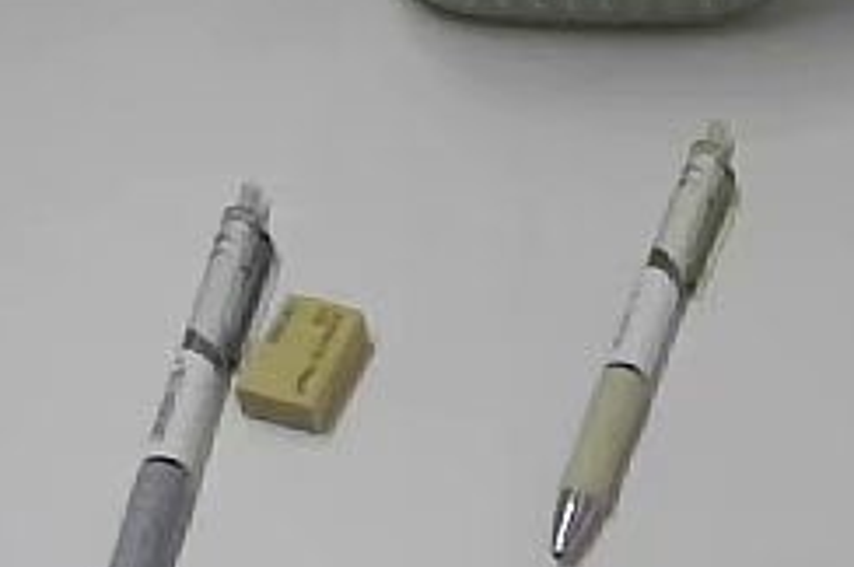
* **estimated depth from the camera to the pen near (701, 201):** 44.8 cm
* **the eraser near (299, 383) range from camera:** 41.0 cm
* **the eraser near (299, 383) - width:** 2.4 cm
